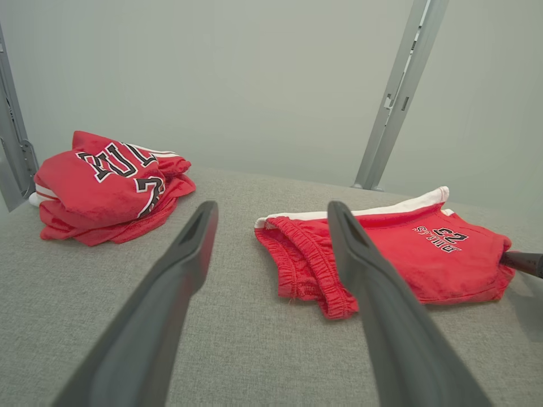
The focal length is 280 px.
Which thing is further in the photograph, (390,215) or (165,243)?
(390,215)

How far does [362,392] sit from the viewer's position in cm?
21.2

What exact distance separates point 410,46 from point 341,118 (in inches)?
8.89

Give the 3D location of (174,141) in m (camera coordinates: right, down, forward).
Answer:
(-0.275, -0.176, 0.769)

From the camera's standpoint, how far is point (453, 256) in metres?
0.335

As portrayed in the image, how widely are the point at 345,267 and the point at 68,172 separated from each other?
0.986 feet

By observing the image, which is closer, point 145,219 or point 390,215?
point 145,219

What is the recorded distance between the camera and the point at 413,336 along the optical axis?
0.195 feet

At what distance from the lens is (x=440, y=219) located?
0.420m

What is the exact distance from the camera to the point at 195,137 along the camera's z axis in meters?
0.763

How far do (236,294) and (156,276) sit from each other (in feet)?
0.672

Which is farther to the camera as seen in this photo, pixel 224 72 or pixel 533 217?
pixel 224 72

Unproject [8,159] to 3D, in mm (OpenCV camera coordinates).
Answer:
(-733, -122, 715)

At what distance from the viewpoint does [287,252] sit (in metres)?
0.284

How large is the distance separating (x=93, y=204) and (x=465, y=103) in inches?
33.88

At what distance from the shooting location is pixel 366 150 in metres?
0.785

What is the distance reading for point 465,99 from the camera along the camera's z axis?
715mm
